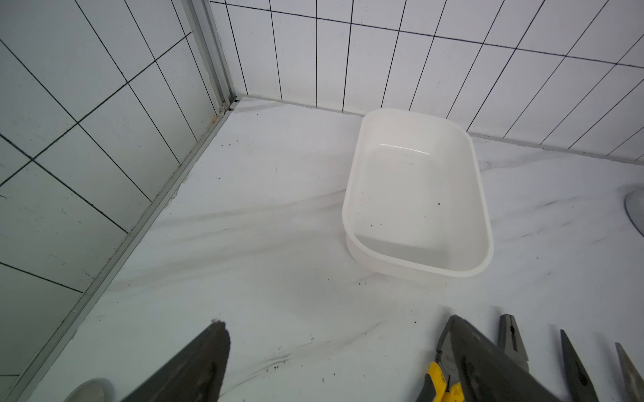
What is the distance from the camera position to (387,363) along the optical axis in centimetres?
22.6

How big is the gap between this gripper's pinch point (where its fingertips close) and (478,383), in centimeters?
5.3

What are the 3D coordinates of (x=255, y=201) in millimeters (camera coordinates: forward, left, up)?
(319, 109, 0)

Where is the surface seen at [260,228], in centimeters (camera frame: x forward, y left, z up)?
(29.6, 9.5, -3.3)

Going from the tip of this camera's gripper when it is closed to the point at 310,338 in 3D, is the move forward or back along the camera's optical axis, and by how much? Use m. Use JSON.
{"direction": "forward", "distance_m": 0.138}

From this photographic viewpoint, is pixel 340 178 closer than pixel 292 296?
No

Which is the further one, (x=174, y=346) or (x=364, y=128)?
(x=364, y=128)

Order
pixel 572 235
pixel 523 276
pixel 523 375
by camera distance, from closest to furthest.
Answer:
pixel 523 375 < pixel 523 276 < pixel 572 235

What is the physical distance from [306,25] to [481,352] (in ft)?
1.488

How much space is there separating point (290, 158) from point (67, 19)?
27.5 centimetres

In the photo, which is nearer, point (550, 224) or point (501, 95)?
point (550, 224)

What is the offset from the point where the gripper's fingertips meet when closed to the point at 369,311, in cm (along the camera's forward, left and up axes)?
(15.6, -4.1, -6.3)

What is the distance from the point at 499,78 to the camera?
15.40 inches

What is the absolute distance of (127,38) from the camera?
11.87 inches

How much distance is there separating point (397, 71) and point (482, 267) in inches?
13.26

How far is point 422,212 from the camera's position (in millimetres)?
328

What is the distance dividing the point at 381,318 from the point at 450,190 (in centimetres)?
21.6

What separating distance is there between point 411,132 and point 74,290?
0.480 meters

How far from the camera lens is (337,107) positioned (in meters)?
0.469

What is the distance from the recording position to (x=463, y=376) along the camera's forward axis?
8.2cm

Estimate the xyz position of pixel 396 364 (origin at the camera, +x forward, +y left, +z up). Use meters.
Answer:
(0.227, -0.064, -0.153)

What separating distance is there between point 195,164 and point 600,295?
0.579 m

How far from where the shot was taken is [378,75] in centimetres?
41.3

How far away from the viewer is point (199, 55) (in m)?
0.398

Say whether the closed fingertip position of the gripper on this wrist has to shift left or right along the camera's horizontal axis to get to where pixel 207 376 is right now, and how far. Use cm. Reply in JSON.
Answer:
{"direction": "left", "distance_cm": 4.6}

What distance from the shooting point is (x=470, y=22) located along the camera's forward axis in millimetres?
343

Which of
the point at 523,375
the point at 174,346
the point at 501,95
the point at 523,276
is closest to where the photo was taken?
the point at 523,375
